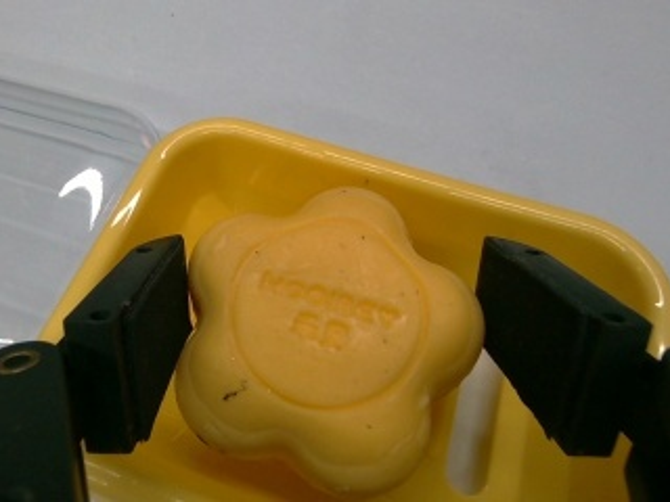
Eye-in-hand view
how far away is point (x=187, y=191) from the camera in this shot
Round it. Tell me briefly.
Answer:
The camera is 12 centimeters from point (x=187, y=191).
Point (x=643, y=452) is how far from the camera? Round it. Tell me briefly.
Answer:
Estimated at 7 centimeters.
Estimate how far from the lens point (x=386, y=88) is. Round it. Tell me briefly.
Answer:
The depth is 18 centimeters.
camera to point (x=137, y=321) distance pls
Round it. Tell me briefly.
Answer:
About 7 centimeters.
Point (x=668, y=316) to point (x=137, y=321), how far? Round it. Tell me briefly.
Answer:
Somewhere around 11 centimeters.
